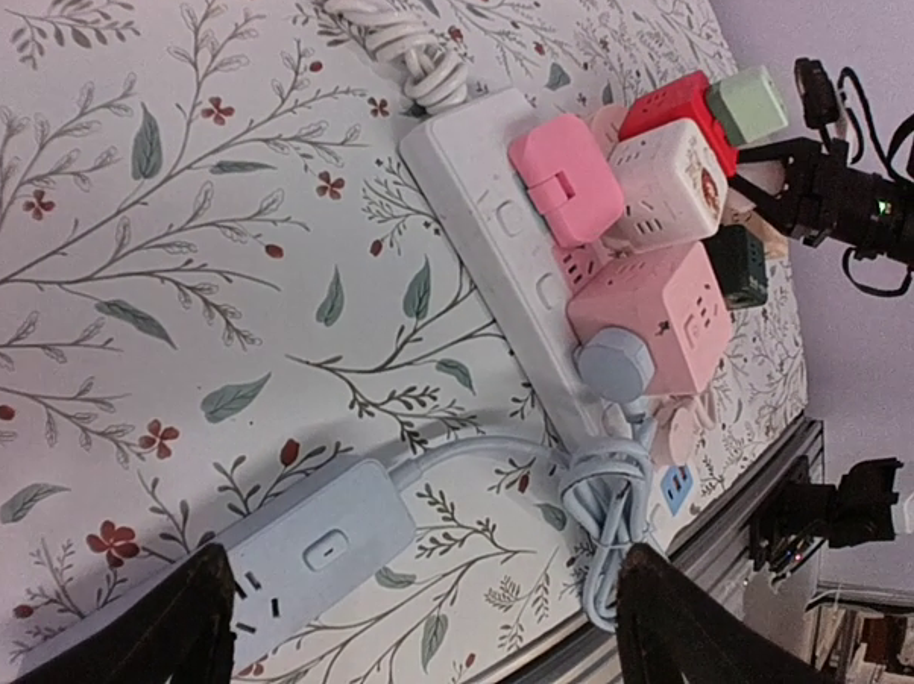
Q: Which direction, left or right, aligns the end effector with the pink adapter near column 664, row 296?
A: right
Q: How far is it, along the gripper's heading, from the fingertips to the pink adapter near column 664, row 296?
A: 134 mm
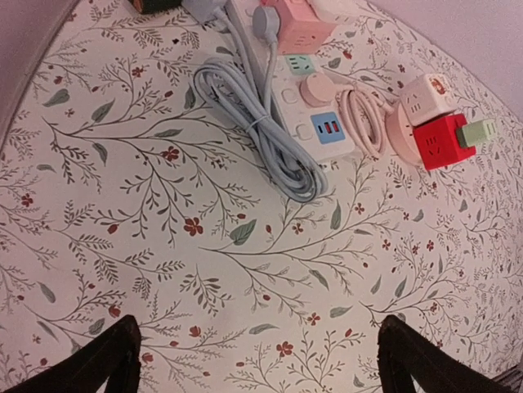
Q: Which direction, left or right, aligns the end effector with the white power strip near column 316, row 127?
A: right
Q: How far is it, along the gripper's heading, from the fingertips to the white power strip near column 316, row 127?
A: 221 mm
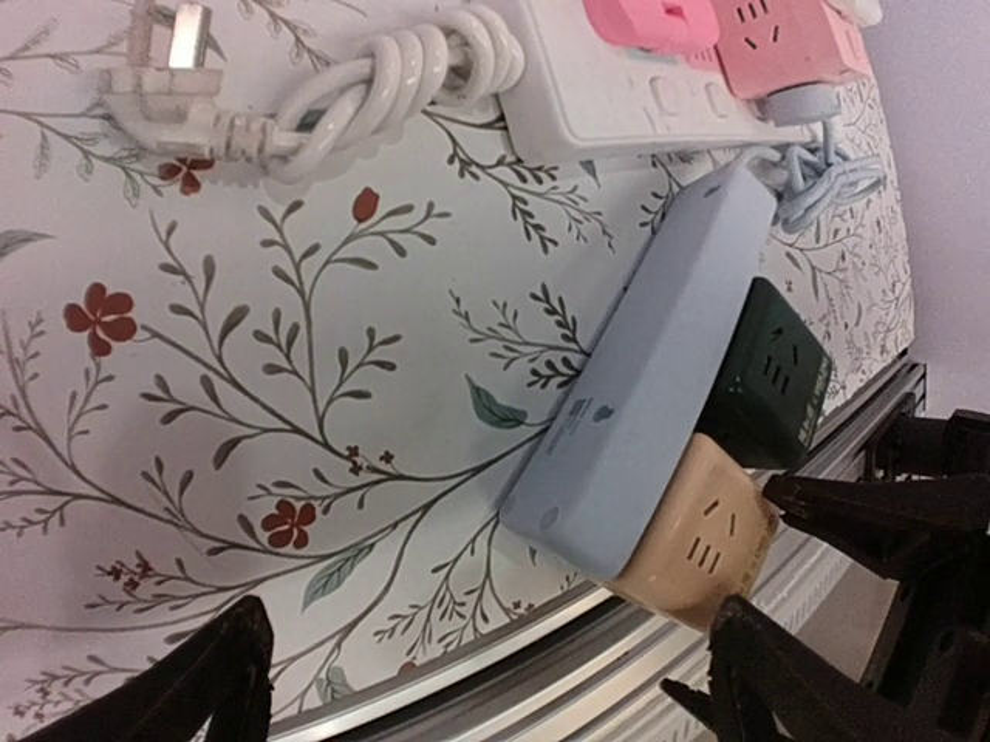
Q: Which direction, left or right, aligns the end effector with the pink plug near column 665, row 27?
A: right
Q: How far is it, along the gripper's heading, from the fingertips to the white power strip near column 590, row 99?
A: 118 mm
